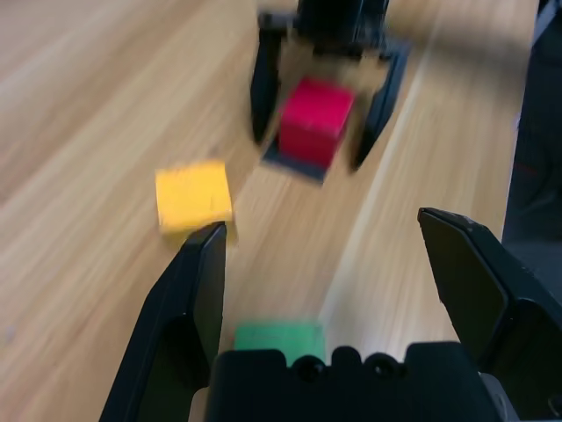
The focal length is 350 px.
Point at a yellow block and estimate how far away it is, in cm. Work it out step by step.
Location: (191, 193)
Opposite edges: (157, 208), (230, 198)
Apparent size = √((230 - 157)² + (208 - 198)²) = 74 px
Actual size ≈ 3.9 cm
Depth = focal length × actual size / apparent size = 350 × 3.9 / 74 = 18.4 cm
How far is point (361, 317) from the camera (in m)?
0.196
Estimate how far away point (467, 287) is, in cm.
9.1
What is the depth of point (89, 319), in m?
0.189
